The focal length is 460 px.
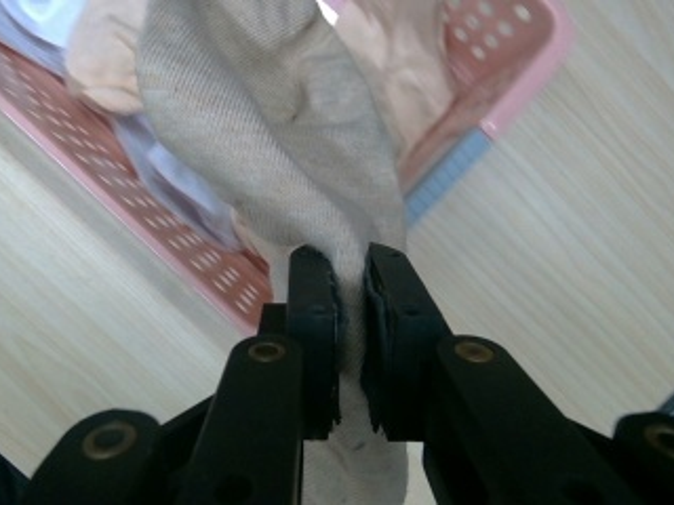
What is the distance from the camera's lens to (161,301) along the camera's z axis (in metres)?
0.287

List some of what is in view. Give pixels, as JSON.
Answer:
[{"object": "beige sock", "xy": [281, 127]}]

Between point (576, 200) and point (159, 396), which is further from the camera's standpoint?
point (576, 200)

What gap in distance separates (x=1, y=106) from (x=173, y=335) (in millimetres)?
160

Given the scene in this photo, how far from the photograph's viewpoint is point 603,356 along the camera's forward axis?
322mm

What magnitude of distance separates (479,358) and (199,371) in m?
0.254

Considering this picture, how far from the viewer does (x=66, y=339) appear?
283mm

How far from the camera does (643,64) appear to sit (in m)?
0.309

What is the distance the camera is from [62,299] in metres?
0.281

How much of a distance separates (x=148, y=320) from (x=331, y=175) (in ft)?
0.679

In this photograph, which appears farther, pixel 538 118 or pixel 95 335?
pixel 538 118

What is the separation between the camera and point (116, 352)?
28.7 centimetres

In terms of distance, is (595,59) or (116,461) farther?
(595,59)

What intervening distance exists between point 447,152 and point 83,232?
8.81 inches

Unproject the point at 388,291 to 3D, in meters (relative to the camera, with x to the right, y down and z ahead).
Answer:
(0.010, 0.007, 0.087)

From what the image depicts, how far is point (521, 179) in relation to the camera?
0.307m

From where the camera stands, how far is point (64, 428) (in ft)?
0.944

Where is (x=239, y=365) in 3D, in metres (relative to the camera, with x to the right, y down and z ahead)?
(-0.015, 0.017, 0.069)
